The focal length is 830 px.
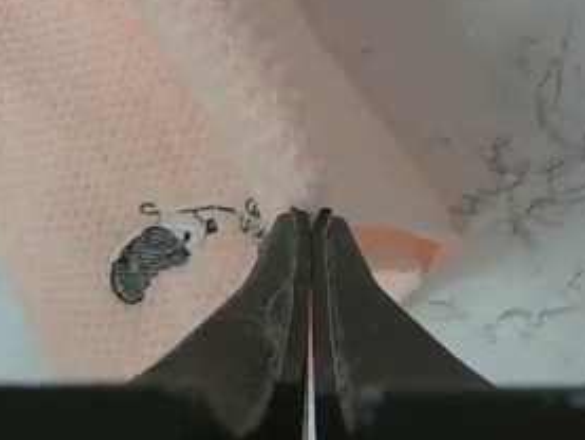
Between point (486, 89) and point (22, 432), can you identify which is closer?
point (22, 432)

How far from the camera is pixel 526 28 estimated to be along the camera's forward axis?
23.9cm

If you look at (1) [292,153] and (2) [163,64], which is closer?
(1) [292,153]

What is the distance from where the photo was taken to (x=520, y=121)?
0.241 metres

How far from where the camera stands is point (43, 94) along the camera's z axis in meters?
0.321

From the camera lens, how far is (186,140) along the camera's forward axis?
0.291 meters

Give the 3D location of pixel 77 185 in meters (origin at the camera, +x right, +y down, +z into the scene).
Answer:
(-0.081, -0.014, 0.315)

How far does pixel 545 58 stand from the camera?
23.7 centimetres

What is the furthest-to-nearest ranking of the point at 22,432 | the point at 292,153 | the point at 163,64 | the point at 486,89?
the point at 163,64, the point at 486,89, the point at 292,153, the point at 22,432

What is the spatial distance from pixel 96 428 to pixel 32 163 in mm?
305

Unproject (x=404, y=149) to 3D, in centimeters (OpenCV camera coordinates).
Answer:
(3.5, -2.2, 25.4)

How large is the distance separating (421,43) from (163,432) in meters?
0.231

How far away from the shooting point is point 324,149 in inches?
6.49

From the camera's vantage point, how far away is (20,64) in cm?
32.5

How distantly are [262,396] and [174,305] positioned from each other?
0.225 metres

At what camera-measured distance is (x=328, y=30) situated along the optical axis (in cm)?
26.6

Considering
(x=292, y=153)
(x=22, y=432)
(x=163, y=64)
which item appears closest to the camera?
(x=22, y=432)

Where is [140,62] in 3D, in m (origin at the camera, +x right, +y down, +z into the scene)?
(-0.055, -0.058, 0.298)

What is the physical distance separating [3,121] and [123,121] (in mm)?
58

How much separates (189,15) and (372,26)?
0.324 ft

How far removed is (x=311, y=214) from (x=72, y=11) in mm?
193

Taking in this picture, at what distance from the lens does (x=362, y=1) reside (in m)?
0.261
